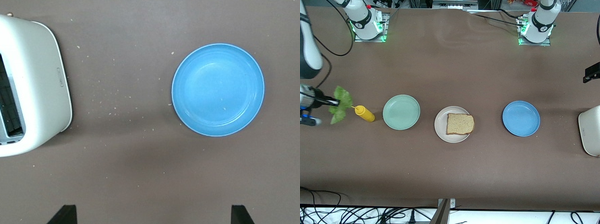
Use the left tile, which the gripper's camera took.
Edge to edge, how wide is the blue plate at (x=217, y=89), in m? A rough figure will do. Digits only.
0.20
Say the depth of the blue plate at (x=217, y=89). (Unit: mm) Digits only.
570
